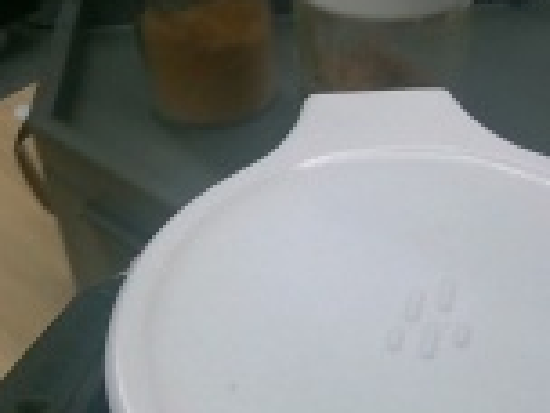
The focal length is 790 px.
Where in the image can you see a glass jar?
(189, 1)

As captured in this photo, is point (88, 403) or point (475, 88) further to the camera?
point (475, 88)

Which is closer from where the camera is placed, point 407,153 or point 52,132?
point 407,153

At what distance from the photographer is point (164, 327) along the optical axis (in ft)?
0.26

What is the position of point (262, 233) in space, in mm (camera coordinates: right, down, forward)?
(-1, 3, 90)

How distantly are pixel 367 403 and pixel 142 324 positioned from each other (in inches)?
0.98

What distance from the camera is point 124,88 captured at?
37.0 centimetres

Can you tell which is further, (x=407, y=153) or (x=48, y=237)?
(x=48, y=237)

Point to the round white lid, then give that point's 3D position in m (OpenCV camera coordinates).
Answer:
(436, 382), at (0.015, 0.016, 0.072)

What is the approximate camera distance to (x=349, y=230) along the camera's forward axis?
9.0cm

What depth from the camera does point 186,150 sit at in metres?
0.33

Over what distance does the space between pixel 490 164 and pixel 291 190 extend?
2.6 cm

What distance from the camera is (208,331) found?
0.08 m

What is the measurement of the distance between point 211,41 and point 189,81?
0.062ft

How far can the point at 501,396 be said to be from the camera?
2.75 inches

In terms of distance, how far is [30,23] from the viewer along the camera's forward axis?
1.95m

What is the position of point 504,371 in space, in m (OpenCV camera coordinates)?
(0.022, 0.016, 0.072)

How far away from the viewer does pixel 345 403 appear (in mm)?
71

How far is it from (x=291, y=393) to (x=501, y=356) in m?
0.02
